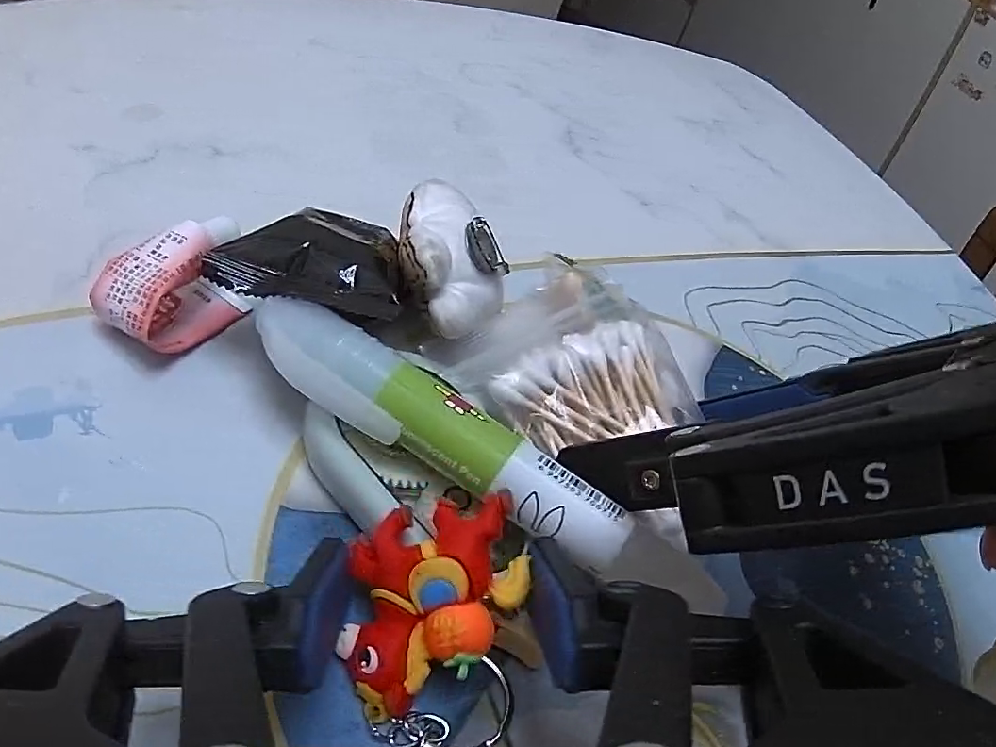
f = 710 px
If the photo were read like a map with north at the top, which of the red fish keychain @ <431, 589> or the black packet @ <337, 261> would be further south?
The red fish keychain.
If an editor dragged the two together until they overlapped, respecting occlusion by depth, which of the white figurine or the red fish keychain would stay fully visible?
The red fish keychain.
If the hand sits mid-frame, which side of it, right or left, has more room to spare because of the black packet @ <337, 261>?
Right.
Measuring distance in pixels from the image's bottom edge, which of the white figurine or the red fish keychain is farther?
The white figurine.
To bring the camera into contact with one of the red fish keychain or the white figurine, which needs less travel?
The red fish keychain.
